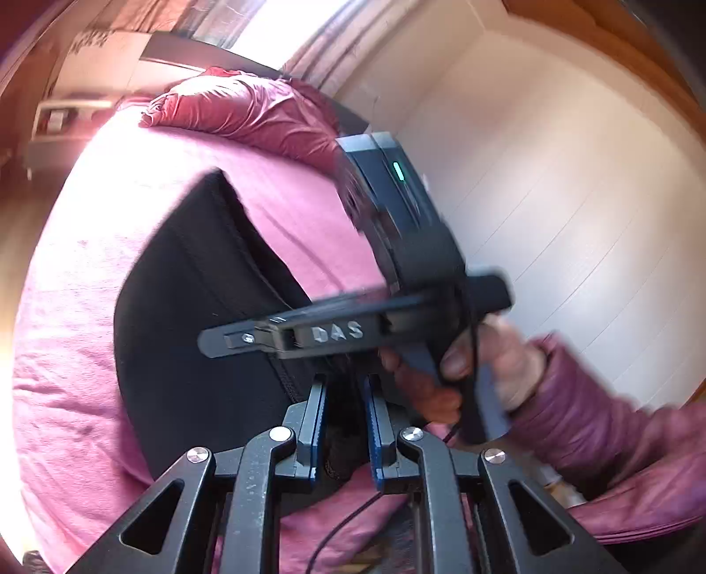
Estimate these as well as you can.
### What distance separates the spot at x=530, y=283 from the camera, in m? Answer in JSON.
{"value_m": 1.64}

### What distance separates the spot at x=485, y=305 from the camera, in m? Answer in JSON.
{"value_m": 0.14}

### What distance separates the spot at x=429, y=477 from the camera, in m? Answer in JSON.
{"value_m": 0.06}

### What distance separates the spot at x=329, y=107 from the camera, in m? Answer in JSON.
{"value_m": 1.65}

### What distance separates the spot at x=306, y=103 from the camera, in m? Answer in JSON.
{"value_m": 1.27}

